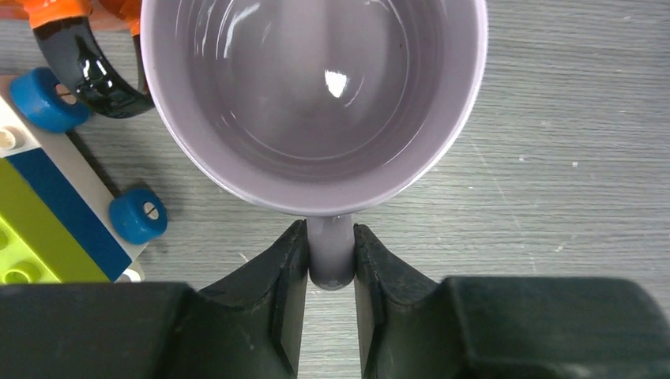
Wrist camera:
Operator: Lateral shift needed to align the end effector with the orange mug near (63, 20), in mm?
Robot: 71 millimeters left.
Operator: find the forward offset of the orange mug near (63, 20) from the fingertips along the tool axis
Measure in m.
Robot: ~0.013 meters.
